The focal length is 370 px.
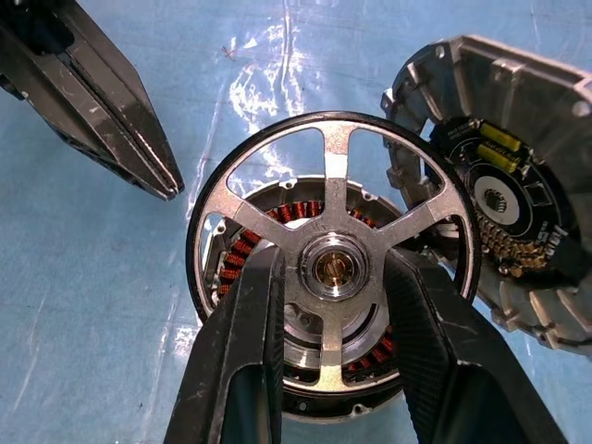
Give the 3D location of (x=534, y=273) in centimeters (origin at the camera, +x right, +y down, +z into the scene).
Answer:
(6.9, 1.3, 10.5)

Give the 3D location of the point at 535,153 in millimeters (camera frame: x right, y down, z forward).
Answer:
(53, -16, 80)

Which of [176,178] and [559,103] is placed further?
[176,178]

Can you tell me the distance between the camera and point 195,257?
96 millimetres

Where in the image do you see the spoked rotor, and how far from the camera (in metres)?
(335, 180), 0.093 metres

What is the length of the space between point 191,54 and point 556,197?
209 millimetres

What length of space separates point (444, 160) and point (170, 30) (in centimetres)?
20.6

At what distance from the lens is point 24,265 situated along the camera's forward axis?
16.5 cm

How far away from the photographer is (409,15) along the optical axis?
0.25m

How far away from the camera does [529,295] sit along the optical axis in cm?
10.6

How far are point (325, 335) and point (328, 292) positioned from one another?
0.01 metres

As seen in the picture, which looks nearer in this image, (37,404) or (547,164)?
(547,164)

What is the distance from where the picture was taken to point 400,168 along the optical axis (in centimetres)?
13.4

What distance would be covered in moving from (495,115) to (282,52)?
0.17 meters

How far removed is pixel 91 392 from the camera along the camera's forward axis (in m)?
0.15

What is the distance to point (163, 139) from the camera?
115 mm

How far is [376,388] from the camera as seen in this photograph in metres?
0.12

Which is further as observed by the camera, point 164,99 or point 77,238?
point 164,99
